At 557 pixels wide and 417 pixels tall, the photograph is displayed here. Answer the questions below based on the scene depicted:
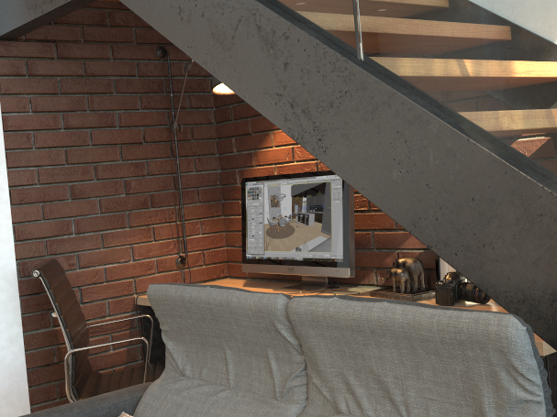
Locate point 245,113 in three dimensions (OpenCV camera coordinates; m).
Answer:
(-0.17, -0.49, 4.16)

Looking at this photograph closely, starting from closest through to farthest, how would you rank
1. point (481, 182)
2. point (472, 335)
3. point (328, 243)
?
point (472, 335) < point (481, 182) < point (328, 243)

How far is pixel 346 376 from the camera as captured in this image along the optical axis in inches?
76.2

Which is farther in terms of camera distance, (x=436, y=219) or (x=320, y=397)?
(x=320, y=397)

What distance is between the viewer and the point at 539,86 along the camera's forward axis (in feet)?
5.52

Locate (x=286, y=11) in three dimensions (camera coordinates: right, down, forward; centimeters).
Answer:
(2, -53, 220)

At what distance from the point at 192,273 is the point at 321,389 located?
230 cm

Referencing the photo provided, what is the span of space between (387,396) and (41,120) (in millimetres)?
2414

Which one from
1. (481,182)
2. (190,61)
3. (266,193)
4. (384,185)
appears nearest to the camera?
(481,182)

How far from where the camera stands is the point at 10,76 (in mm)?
3600

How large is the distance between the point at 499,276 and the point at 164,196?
261cm

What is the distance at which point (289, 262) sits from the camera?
3.74 m

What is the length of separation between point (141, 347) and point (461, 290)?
1699mm

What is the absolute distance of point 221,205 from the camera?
14.3 ft

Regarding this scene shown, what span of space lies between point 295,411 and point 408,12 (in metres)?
1.01

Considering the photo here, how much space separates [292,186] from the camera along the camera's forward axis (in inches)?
147

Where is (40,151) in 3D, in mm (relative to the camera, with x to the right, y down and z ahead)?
(-1095, -263, 3675)

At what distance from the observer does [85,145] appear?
384 cm

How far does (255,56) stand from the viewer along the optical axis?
2.24 m

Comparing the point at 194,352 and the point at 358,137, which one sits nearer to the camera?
the point at 358,137

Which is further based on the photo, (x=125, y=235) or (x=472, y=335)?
(x=125, y=235)

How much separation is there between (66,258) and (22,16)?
1130 mm

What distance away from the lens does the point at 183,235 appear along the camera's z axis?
412 cm
